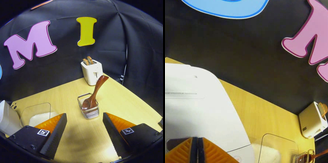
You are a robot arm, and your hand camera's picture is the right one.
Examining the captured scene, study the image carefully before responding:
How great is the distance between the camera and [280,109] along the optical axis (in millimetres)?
723

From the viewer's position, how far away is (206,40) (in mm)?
412

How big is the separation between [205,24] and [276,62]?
1.033ft

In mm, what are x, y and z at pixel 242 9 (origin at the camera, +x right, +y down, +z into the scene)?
(17, -258, 315)

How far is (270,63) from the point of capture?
0.48 meters

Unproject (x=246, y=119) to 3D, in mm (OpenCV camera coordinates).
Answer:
(8, 185, 498)

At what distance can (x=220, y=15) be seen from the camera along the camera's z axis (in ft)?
1.07

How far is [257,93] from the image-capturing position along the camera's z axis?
2.114 ft

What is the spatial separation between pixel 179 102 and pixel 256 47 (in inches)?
13.93

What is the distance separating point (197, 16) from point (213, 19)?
5.8 centimetres

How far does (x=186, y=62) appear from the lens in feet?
1.70

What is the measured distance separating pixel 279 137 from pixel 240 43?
516 millimetres

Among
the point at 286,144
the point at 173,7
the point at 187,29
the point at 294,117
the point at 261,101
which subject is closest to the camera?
the point at 173,7

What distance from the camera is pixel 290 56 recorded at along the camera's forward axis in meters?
0.44

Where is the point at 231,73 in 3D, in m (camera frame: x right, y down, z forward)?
(-0.069, -0.042, 0.551)

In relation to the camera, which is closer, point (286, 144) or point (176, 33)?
point (176, 33)

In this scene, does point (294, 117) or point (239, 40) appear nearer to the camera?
point (239, 40)

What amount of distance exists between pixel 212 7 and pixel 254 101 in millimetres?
527

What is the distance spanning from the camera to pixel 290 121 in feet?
2.28

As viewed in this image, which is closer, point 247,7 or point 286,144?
point 247,7

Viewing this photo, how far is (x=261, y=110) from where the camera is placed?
60.6cm

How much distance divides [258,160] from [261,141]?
103 mm

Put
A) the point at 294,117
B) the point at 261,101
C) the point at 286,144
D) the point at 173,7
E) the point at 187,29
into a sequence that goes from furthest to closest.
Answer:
the point at 294,117 > the point at 261,101 > the point at 286,144 > the point at 187,29 > the point at 173,7
